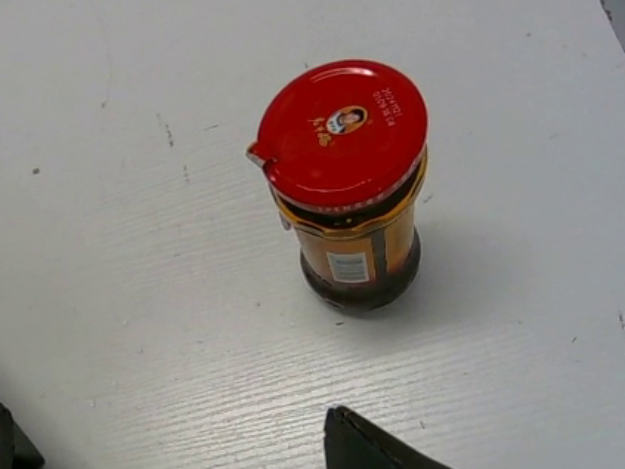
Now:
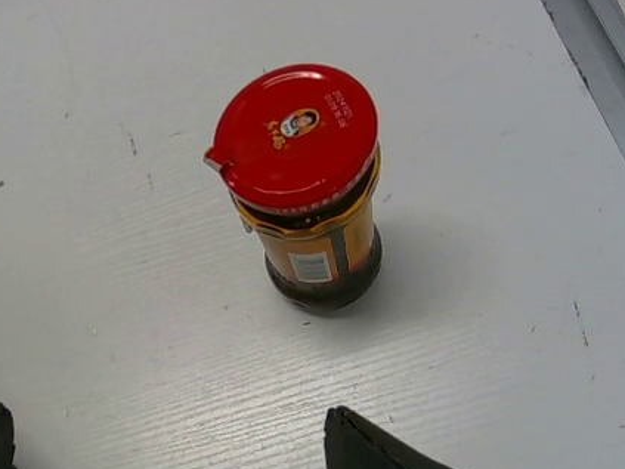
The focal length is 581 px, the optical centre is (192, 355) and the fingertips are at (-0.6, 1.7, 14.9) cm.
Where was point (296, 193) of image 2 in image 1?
[339, 191]
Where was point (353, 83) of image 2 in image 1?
[404, 81]
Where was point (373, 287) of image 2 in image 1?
[409, 289]
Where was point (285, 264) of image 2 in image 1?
[322, 263]
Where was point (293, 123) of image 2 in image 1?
[339, 120]
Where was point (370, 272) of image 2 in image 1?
[407, 275]
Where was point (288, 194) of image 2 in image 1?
[331, 193]
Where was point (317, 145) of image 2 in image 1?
[363, 143]
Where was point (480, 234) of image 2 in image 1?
[523, 240]
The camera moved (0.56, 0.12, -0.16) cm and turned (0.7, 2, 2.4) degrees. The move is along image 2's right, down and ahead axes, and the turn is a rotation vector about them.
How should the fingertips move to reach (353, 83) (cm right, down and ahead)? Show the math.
In image 1: (404, 81)
Lens distortion: small
Without the rotation = (404, 81) rotated by (-0.7, -2, -2.4) degrees = (369, 85)
Disparity in x = 369 - 353 = 16 px
Pixels from centre = 369 - 192 = 177 px
Depth = (focal length * move right - pixels from centre * move ahead) / disparity = (581 * 0.56 - 177 * (-0.16)) / 16 = (325.36 - (-28.32)) / 16 = 353.68 / 16 = 22.1 cm
Right of the camera = (x - centre x) * depth / focal length = (353 - 192) * 22.1 / 581 = 6.1 cm
Down from the camera = (y - centre y) * depth / focal length = (83 - 355) * 22.1 / 581 = -10.3 cm
From the fingertips = (right, down, depth) - fingertips = (6.1, -10.3, 22.1) - (-0.6, 1.7, 14.9) = (6.7, -12.0, 7.2) cm
If I closed now, would that point be between the fingertips? no
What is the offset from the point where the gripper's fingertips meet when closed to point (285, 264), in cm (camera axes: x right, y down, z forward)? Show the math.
In image 1: (322, 263)
Lens distortion: small
Without the rotation = (322, 263) rotated by (-0.7, -2, -2.4) degrees = (297, 266)
Disparity in x = 297 - 285 = 12 px
Pixels from centre = 297 - 192 = 105 px
Depth = (focal length * move right - pixels from centre * move ahead) / disparity = (581 * 0.56 - 105 * (-0.16)) / 12 = (325.36 - (-16.8)) / 12 = 342.16 / 12 = 28.5 cm
Right of the camera = (x - centre x) * depth / focal length = (285 - 192) * 28.5 / 581 = 4.6 cm
Down from the camera = (y - centre y) * depth / focal length = (264 - 355) * 28.5 / 581 = -4.5 cm
From the fingertips = (right, down, depth) - fingertips = (4.6, -4.5, 28.5) - (-0.6, 1.7, 14.9) = (5.2, -6.2, 13.6) cm
If I closed now, would that point be between the fingertips? no
